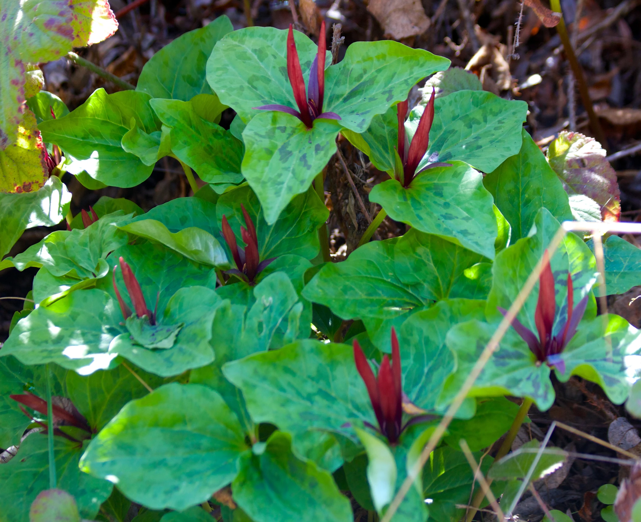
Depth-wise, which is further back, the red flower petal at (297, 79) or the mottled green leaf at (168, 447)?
the red flower petal
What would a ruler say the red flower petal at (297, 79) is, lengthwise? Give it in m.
about 0.054 meters
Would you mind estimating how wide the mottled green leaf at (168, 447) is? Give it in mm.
about 71 millimeters
